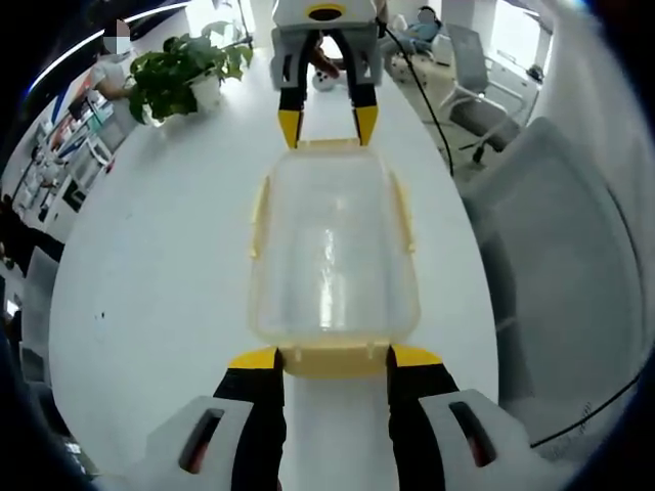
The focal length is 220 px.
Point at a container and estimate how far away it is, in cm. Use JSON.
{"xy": [335, 292], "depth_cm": 19.3}
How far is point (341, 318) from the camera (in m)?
0.18
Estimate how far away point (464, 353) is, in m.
0.17
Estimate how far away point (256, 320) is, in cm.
19.1
